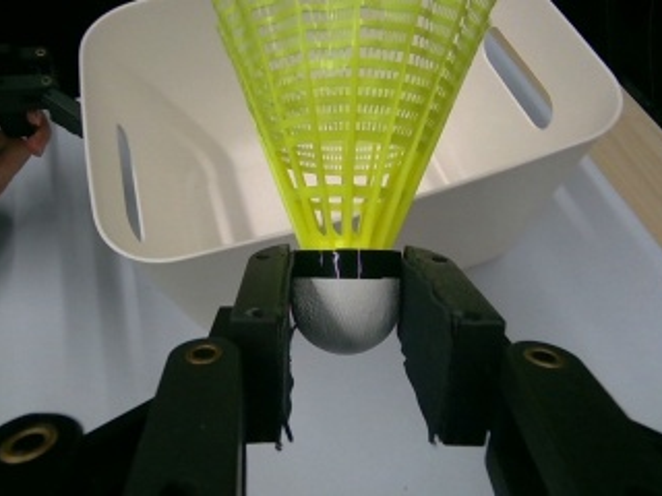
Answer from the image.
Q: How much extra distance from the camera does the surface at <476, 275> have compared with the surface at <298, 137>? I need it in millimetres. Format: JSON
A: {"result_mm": 253}
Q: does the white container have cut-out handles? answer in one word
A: yes
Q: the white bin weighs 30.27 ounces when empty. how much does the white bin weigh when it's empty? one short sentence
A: it weighs 30.27 ounces when empty.
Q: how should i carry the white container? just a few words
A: by its handle holes, keeping it level
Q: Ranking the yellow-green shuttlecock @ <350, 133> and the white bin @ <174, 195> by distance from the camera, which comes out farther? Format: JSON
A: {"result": "white bin"}
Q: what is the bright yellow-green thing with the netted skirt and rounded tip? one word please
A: shuttlecock
